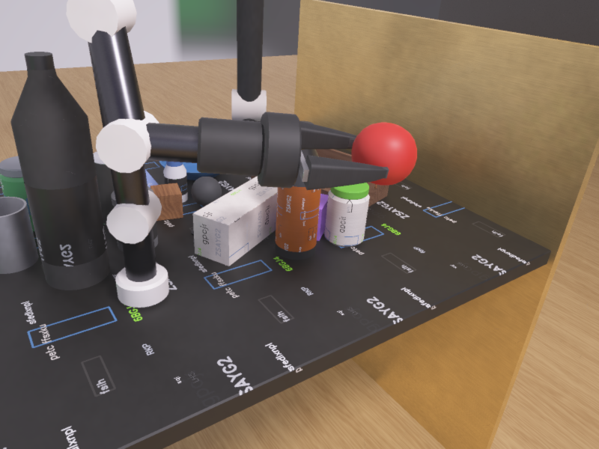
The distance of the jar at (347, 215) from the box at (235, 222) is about 18.5 cm.
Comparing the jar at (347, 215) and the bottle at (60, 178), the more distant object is the jar.
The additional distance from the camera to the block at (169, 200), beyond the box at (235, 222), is 12.6 cm.
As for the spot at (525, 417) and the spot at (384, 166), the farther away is the spot at (525, 417).
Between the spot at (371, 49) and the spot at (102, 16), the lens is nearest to the spot at (102, 16).
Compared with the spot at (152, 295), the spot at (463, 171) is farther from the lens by 33.0 cm.
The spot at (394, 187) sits 108.1 cm from the camera.
